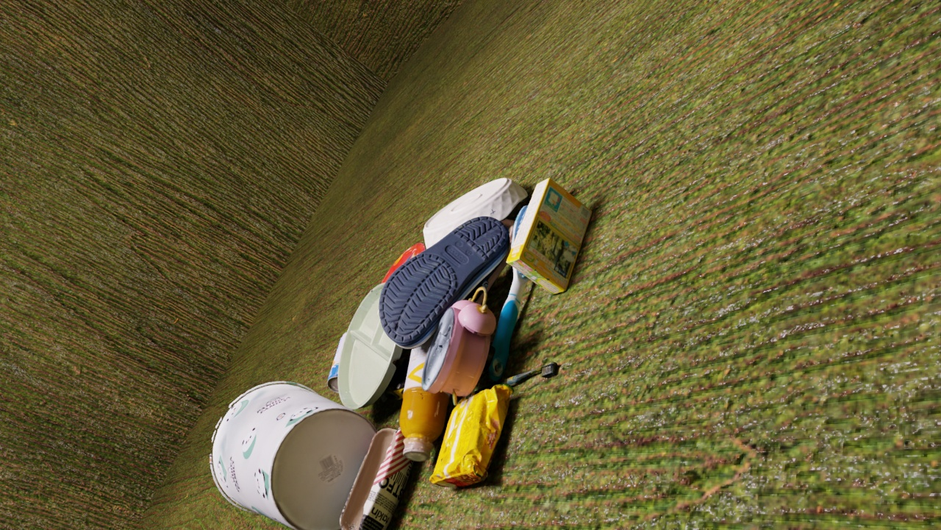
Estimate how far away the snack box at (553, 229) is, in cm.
92.9
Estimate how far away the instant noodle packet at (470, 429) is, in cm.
85.2
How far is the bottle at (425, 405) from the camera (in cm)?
97.7
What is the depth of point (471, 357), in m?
0.95
